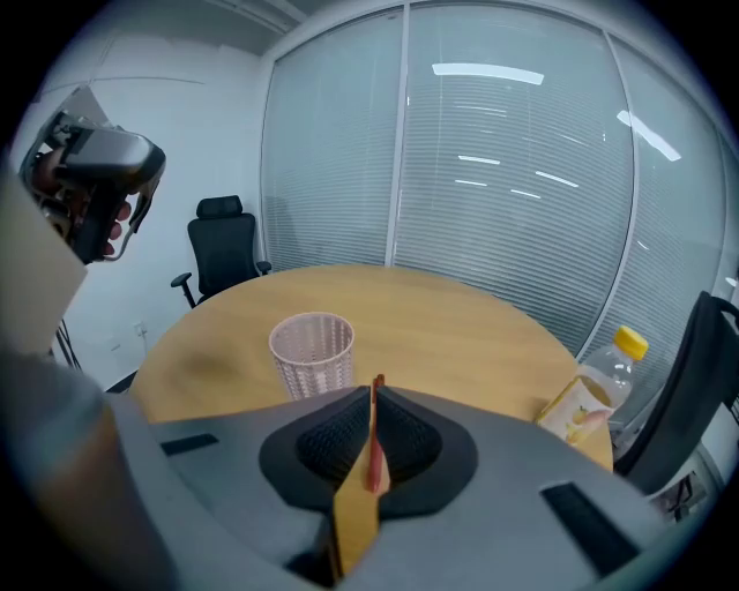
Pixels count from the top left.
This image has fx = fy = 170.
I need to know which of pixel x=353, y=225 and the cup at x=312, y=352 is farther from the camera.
Pixel x=353, y=225 is further away.
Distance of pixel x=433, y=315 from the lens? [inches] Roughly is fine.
Depth: 17 inches.
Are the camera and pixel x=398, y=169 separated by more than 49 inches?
Nope.
